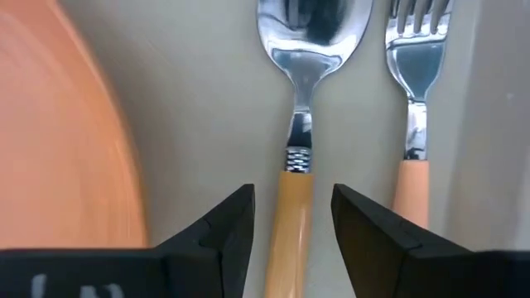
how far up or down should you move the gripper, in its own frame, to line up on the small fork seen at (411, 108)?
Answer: 1.3 inches up
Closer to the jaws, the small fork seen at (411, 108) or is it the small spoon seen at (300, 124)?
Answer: The small spoon
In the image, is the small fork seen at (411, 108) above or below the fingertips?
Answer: Above
